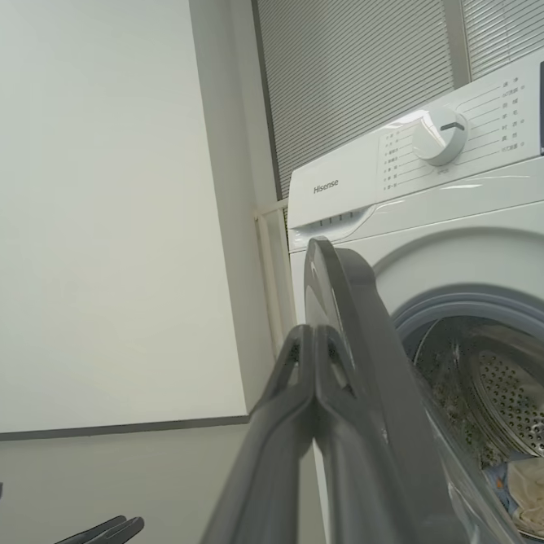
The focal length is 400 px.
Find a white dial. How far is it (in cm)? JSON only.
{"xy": [437, 140], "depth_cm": 40.5}
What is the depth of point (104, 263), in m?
1.667
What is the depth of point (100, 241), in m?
1.659
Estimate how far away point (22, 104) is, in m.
1.641
